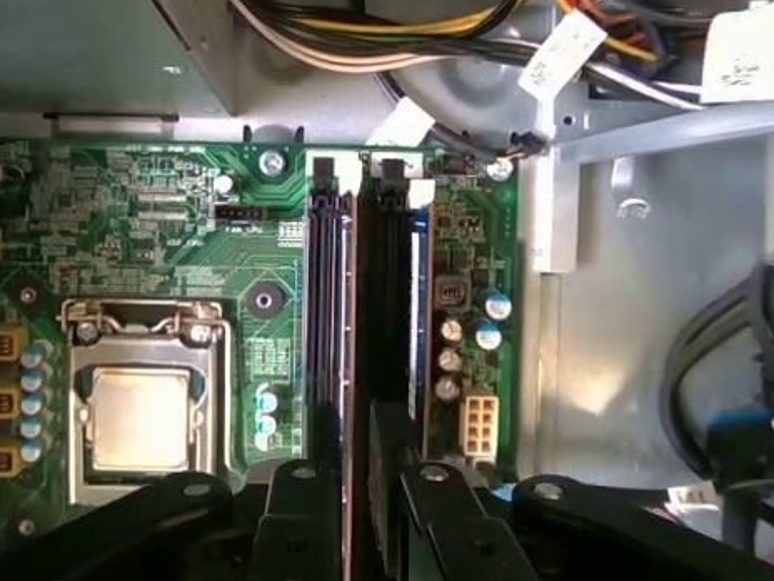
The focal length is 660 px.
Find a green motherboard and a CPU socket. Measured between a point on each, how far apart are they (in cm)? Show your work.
Green motherboard: pixel (22, 328), depth ≈ 20.6 cm
CPU socket: pixel (147, 359), depth ≈ 20.5 cm
Gap across the image ≈ 4.1 cm
Depth gap = 20.6 − 20.5 = 0.1 cm
Distance = √(gap across the image² + depth gap²) = √(4.1² + 0.1²) = 4.1 cm
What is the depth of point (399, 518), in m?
0.11
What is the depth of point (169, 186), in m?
0.21
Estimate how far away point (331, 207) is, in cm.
19.8
